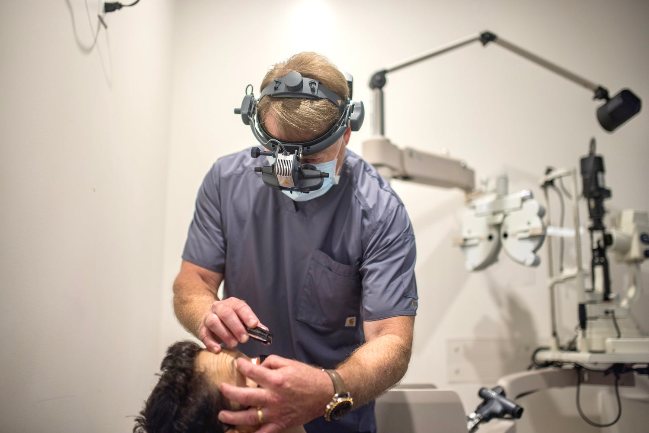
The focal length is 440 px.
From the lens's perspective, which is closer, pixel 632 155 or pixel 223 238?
pixel 223 238

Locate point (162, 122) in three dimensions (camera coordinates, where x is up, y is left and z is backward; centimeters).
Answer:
(48, 82, -224)

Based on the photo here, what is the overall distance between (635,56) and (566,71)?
39.3 inches

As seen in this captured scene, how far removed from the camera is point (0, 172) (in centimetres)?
93

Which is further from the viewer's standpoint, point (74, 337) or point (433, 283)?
point (433, 283)

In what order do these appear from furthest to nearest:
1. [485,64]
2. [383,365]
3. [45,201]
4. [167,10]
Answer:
[485,64] > [167,10] > [45,201] > [383,365]

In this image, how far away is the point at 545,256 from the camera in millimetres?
2650

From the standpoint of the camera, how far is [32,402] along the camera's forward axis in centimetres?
105

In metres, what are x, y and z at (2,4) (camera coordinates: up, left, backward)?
(0.44, 0.67, -0.93)

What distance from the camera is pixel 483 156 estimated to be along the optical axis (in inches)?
106

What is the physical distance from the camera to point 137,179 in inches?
74.3

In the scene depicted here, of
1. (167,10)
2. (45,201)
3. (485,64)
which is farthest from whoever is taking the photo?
(485,64)

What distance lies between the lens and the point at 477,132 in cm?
270

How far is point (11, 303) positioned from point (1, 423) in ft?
0.82

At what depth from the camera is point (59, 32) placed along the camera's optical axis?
1179mm

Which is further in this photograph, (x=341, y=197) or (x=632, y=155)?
(x=632, y=155)

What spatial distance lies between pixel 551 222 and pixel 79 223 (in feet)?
8.15

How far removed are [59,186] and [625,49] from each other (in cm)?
329

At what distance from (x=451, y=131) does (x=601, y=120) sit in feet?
2.53

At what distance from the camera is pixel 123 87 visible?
1691 millimetres

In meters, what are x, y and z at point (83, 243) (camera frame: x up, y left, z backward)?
(-0.08, 0.73, -1.34)

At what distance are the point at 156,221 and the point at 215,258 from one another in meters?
1.06

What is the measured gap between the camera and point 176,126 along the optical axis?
7.89 feet
